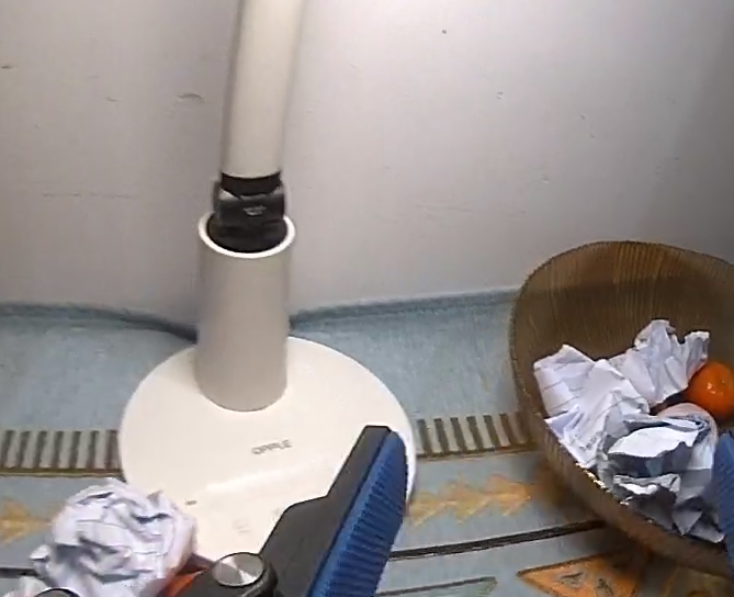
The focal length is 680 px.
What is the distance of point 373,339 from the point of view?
17.14 inches

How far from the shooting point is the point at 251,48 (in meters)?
0.253

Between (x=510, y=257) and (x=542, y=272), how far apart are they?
39 mm

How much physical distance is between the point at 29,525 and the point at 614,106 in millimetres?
405

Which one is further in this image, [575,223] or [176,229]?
[575,223]

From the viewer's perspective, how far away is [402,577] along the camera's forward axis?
0.312 metres

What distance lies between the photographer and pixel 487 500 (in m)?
0.354

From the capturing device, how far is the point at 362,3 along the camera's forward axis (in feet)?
1.048

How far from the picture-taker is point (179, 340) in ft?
1.366

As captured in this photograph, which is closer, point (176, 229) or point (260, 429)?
point (260, 429)

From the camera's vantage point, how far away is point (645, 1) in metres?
0.333

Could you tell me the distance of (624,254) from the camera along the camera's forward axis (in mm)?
447

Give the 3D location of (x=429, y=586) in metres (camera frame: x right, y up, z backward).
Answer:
(0.024, -0.141, -0.309)

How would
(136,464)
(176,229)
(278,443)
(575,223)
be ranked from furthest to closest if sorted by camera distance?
(575,223) → (176,229) → (278,443) → (136,464)

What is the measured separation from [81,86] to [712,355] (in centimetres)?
44.6

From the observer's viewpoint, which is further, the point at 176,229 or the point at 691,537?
the point at 176,229

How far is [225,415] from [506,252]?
208mm

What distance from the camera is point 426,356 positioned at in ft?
1.438

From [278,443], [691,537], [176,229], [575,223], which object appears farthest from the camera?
[575,223]

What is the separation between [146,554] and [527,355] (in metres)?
0.229

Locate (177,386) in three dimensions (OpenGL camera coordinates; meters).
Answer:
(-0.108, -0.049, -0.367)

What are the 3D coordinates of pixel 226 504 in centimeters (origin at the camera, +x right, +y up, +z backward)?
(-7.2, -9.8, -31.4)

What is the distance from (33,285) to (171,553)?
210 mm
